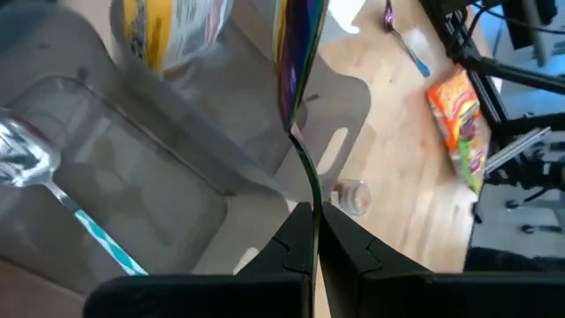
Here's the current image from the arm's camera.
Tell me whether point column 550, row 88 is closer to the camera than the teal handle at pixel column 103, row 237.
Nope.
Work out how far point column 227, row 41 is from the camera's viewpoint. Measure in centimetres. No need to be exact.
~28cm.
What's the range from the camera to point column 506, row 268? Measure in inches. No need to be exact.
~27in.
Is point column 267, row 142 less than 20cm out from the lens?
Nope.
